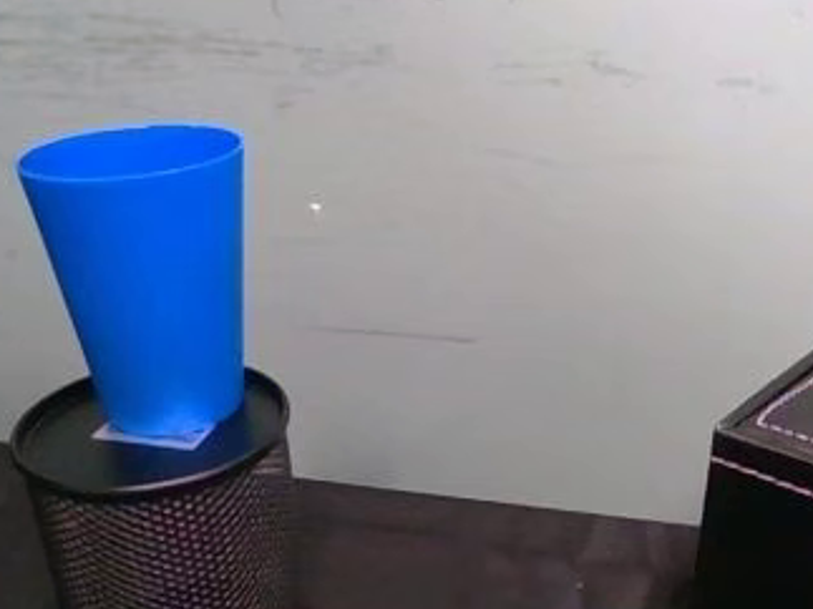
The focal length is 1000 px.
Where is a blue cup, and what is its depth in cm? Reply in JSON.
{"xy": [134, 205], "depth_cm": 25.5}
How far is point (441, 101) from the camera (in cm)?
61.6
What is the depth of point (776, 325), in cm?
62.5
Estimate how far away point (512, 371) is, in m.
0.698
